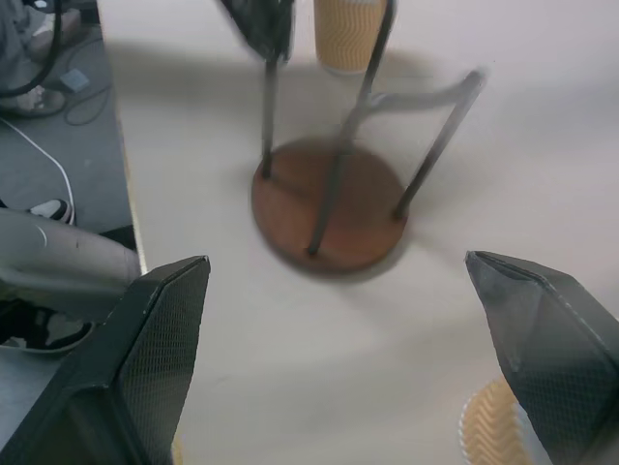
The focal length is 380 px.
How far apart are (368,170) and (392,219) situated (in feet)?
0.135

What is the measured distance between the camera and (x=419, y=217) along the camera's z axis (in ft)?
0.843

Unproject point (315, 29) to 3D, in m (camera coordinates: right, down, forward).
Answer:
(0.009, -0.162, 0.303)

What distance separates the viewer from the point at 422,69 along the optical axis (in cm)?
33.5

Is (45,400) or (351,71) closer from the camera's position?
(45,400)

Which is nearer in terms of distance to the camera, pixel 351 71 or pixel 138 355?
pixel 138 355

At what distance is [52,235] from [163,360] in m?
0.389

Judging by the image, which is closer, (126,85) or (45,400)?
(45,400)

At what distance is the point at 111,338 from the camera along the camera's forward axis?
0.062 m

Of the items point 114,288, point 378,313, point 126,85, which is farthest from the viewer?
point 114,288

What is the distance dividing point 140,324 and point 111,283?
0.432 meters

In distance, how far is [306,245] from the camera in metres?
0.239

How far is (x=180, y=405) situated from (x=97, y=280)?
0.409m

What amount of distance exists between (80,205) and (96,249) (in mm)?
823

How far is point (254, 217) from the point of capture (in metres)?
0.248

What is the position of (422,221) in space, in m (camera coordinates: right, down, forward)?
(0.079, -0.007, 0.256)

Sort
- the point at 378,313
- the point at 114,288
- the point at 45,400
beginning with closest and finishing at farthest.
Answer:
the point at 45,400, the point at 378,313, the point at 114,288

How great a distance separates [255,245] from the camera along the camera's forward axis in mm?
240

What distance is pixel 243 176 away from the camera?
266 mm

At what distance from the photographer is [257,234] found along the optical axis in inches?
9.59

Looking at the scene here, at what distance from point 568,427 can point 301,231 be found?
18.8cm

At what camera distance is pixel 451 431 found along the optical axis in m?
0.190

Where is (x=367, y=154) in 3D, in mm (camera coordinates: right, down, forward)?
(46, -57, 279)
